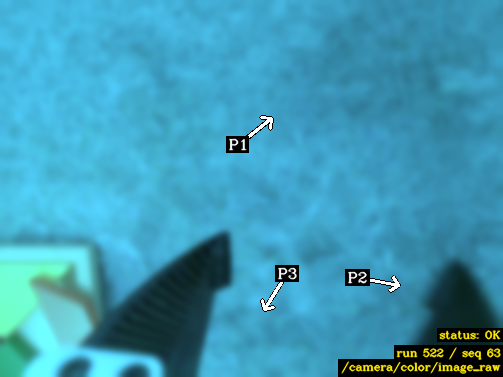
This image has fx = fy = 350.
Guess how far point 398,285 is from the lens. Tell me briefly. Point 398,285 appears at a camera distance of 0.207 m.
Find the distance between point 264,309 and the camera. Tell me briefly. The range from the camera to point 264,309 is 0.216 m.
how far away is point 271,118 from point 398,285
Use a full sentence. Point 271,118 lies at a distance from point 398,285 of about 0.122 m.
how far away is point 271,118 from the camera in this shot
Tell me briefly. By my estimate, point 271,118 is 0.201 m from the camera.
